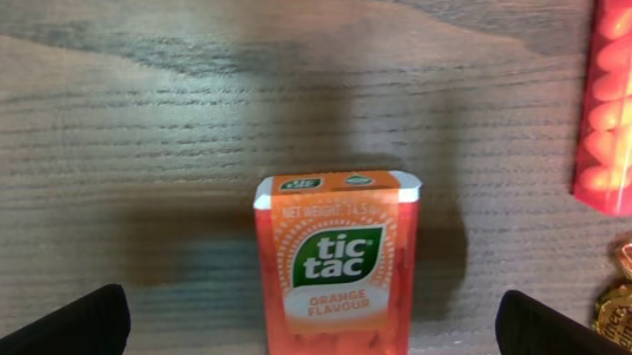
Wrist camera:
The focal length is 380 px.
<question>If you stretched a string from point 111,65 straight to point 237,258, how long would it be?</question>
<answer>57 millimeters</answer>
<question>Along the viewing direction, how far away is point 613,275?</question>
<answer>113 millimeters</answer>
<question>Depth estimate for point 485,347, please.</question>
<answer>117 millimeters</answer>
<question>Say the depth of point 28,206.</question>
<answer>95 millimeters</answer>
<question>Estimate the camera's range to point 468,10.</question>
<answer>89 millimeters</answer>
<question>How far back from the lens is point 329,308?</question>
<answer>93 millimeters</answer>
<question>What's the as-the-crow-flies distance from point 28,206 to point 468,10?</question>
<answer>119 millimeters</answer>
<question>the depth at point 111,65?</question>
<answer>87 millimeters</answer>
